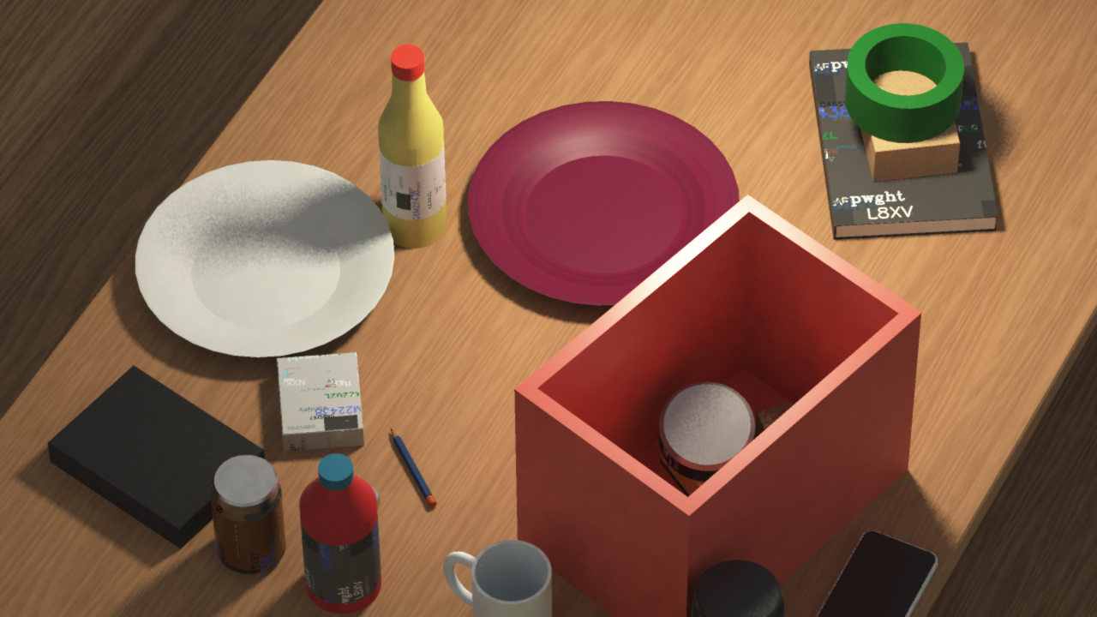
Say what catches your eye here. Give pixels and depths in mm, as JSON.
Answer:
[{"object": "box", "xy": [320, 402], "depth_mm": 4134}]

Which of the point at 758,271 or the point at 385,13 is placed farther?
the point at 385,13

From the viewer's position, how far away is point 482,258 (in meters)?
4.28

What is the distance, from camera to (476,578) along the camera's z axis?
3.94 metres

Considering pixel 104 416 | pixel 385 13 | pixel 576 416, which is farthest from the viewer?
pixel 385 13

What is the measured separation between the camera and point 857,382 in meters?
3.92

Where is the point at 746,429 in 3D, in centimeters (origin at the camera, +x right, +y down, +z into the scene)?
(17.4, 10.7, 403.3)

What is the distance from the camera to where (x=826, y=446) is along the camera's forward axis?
12.940ft

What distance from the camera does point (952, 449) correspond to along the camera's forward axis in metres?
4.13

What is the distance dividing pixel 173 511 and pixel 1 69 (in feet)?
4.43

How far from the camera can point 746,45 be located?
444.9 cm

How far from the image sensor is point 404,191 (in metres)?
4.22

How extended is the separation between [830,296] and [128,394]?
0.65 metres

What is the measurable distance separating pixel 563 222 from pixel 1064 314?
47.6cm

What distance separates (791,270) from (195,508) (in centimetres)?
56.8

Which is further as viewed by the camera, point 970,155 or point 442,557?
point 970,155

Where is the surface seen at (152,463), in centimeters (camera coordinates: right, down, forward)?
(-35.4, 13.8, 408.5)

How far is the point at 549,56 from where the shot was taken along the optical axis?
14.573 feet
